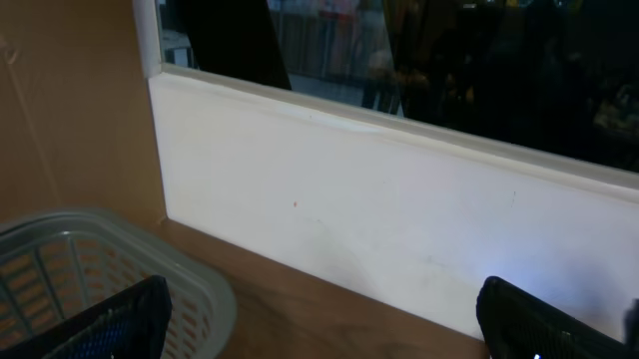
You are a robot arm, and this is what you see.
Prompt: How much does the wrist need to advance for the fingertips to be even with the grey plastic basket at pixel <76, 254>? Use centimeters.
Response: 25.3 centimetres in the pointing direction.

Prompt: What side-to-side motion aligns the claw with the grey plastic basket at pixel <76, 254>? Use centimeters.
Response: Best guess: 31.3 centimetres to the left.

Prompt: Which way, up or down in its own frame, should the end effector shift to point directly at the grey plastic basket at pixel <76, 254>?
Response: It's down in the gripper's frame.

